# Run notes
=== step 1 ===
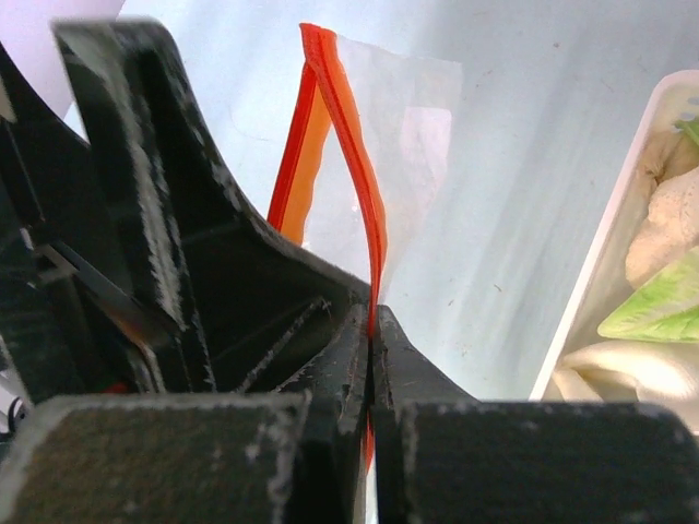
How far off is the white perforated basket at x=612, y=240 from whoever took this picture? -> About 26.6 centimetres.
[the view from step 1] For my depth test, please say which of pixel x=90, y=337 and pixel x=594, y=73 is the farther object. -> Looks like pixel x=594, y=73.
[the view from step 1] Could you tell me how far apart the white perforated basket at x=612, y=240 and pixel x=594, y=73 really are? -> That's roughly 17.8 centimetres.
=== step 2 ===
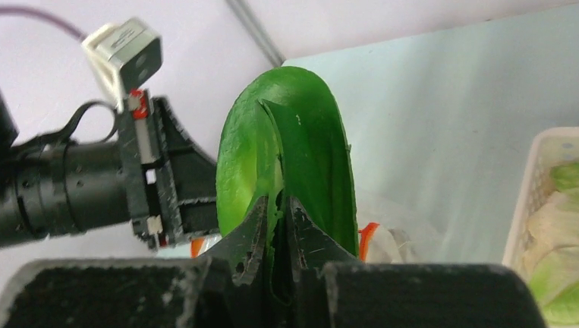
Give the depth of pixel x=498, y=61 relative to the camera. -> Maybe 50.3 centimetres.
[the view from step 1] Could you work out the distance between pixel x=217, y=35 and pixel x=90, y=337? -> I get 50.6 centimetres.
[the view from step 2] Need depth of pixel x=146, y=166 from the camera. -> 19.8 centimetres.
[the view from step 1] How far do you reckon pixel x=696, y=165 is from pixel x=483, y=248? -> Approximately 14.8 centimetres.
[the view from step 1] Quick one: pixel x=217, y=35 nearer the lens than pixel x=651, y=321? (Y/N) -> N
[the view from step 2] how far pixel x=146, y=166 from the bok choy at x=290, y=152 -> It's about 11.2 centimetres.
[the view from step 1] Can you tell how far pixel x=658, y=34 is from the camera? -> Approximately 35.6 centimetres.
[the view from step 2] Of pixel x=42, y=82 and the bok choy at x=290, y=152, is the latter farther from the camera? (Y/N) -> N
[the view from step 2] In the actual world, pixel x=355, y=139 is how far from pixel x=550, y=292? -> About 35.9 centimetres.
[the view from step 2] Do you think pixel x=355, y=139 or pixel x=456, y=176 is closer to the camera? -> Going with pixel x=456, y=176.
